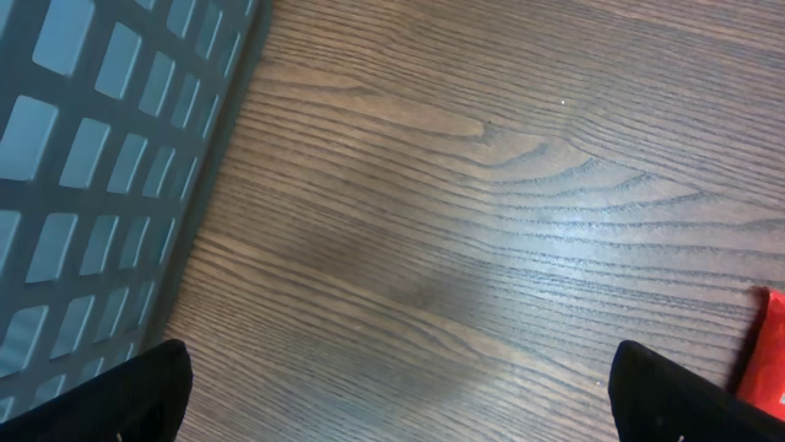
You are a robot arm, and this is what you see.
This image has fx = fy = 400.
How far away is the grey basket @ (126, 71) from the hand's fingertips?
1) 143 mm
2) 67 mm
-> 1
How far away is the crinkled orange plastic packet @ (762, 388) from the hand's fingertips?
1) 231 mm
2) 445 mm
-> 1
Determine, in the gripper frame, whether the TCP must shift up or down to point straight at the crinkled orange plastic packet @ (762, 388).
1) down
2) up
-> 1
